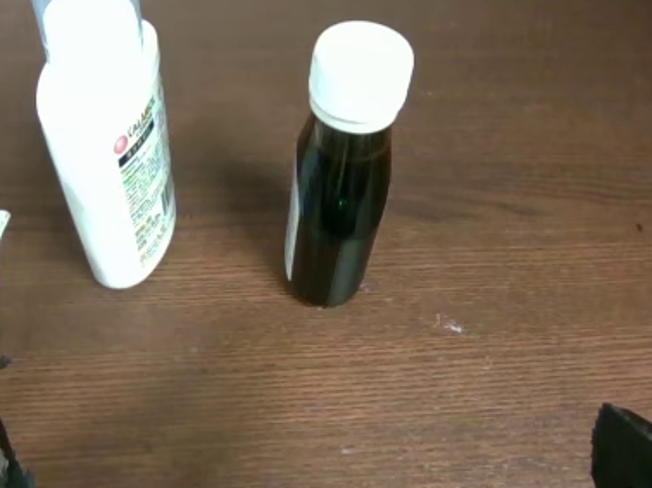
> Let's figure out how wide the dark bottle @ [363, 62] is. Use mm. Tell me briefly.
roughly 32mm
